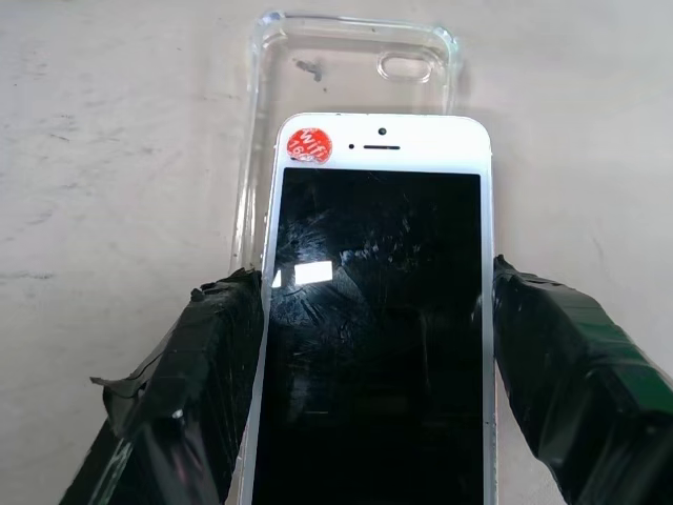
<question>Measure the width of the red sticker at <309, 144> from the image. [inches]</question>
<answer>0.4 inches</answer>
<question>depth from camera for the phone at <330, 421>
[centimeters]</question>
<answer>9.0 centimeters</answer>
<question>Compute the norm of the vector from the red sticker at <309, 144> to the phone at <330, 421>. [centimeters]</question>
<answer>6.5 centimeters</answer>
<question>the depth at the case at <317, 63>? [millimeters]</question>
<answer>113 millimeters</answer>
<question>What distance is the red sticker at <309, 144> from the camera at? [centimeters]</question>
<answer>10.3 centimeters</answer>
